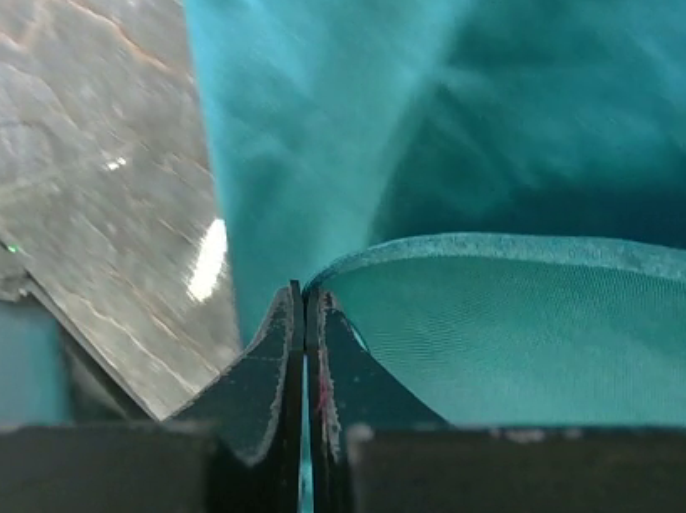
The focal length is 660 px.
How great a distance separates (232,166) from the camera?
0.708 ft

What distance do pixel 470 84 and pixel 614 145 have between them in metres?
0.036

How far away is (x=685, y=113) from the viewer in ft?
0.443

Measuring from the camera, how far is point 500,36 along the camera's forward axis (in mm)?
148

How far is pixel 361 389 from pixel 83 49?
22.1 cm

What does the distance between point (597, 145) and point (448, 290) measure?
0.155 feet

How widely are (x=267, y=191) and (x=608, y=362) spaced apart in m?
0.114

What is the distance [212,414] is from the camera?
8.2 cm

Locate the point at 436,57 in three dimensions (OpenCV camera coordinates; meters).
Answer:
(0.023, -0.049, 0.159)

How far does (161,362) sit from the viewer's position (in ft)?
1.033

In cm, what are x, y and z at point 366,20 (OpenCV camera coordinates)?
(0.6, -6.1, 16.7)

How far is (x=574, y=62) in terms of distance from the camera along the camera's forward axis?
14.2 centimetres

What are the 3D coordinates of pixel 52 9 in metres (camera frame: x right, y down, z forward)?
(-0.119, -0.101, 0.257)

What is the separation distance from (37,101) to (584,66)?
0.807 feet

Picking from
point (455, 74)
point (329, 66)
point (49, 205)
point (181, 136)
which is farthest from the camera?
point (49, 205)

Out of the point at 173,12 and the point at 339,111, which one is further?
the point at 173,12

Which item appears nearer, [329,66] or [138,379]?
[329,66]

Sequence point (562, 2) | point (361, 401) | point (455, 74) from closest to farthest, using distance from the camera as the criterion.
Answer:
1. point (361, 401)
2. point (562, 2)
3. point (455, 74)

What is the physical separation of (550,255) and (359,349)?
55 mm

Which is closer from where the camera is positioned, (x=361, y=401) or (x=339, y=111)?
(x=361, y=401)

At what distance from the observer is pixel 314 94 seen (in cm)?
18.7

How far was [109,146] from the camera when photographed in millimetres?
270

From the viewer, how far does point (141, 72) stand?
0.239 meters
